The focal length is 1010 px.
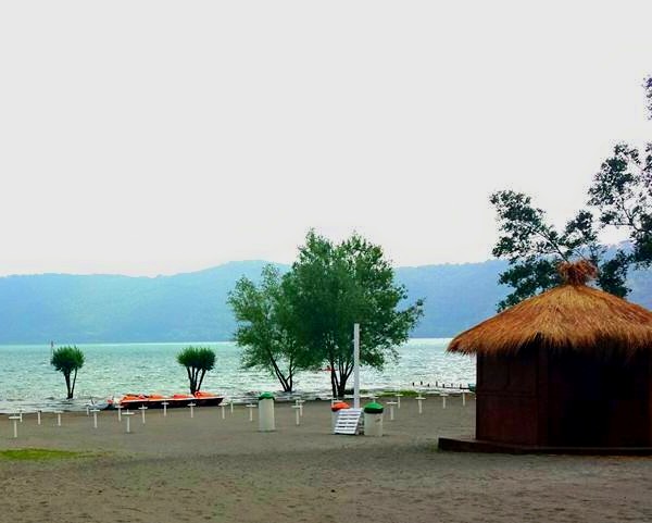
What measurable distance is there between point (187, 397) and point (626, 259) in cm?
2271

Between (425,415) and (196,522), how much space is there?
2556 centimetres

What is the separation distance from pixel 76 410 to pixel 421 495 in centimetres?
4149

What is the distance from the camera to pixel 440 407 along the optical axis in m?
43.6

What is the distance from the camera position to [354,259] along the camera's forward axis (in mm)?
60094

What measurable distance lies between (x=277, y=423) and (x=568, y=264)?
1540 centimetres

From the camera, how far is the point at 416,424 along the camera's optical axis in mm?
32625

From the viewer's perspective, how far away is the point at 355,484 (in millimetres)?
15938

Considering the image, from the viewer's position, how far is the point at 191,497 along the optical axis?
48.2 feet

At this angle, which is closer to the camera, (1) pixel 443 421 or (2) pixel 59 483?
(2) pixel 59 483

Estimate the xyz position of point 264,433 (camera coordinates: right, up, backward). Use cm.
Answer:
(-182, -510, -2991)

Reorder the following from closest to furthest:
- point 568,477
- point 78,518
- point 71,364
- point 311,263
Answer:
point 78,518
point 568,477
point 311,263
point 71,364

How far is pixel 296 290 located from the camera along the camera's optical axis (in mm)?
58594

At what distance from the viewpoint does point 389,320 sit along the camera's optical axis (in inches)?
2370

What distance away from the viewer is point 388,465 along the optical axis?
62.2ft

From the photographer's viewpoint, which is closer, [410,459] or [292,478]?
[292,478]

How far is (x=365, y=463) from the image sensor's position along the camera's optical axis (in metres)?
19.5

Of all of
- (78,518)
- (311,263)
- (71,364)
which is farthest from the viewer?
(71,364)

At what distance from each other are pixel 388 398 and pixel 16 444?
27196 mm

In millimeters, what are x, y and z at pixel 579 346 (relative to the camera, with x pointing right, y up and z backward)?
(5024, -1678, -19938)

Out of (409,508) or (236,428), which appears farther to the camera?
(236,428)

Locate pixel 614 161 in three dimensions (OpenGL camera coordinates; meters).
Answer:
(13.90, 4.81, -48.50)

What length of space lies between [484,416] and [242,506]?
9.39m
